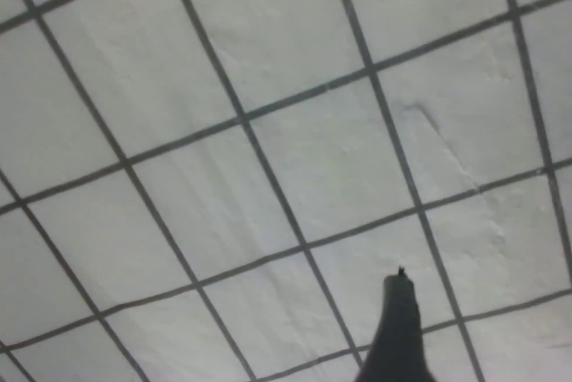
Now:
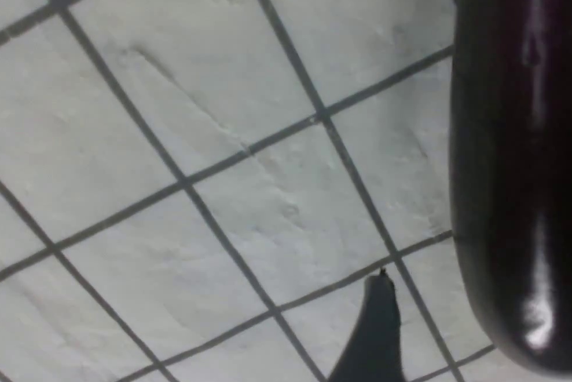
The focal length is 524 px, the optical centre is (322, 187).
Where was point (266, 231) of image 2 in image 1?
[473, 255]
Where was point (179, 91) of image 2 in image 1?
[439, 140]
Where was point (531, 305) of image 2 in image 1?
out of view
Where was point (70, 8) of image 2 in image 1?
[378, 73]
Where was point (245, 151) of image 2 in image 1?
[476, 189]
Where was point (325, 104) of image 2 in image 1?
[553, 160]
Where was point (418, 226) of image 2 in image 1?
out of view
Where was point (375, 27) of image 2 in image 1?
out of view
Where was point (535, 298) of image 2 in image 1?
out of view
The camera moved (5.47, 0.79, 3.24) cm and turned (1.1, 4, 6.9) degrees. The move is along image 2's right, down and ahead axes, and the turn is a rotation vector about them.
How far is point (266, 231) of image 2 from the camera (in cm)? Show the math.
Same point in image 1: (473, 255)
Lens distortion: small
With the camera's turn undone = (473, 255) rotated by (-1.1, -4, -6.9) degrees = (442, 248)
Disparity in x = 442 - 266 = 176 px
Pixels from centre = 442 - 322 = 120 px
Depth = (focal length * move right - pixels from centre * move ahead) / disparity = (524 * 5.47 - 120 * 3.24) / 176 = (2866.28 - 388.8) / 176 = 2477.48 / 176 = 14.1 cm
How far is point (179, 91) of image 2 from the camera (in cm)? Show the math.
Same point in image 1: (439, 140)
Lens distortion: small
With the camera's turn undone = (439, 140) rotated by (-1.1, -4, -6.9) degrees = (395, 139)
Disparity in x = 395 - 179 = 216 px
Pixels from centre = 395 - 322 = 73 px
Depth = (focal length * move right - pixels from centre * move ahead) / disparity = (524 * 5.47 - 73 * 3.24) / 216 = (2866.28 - 236.52) / 216 = 2629.76 / 216 = 12.2 cm
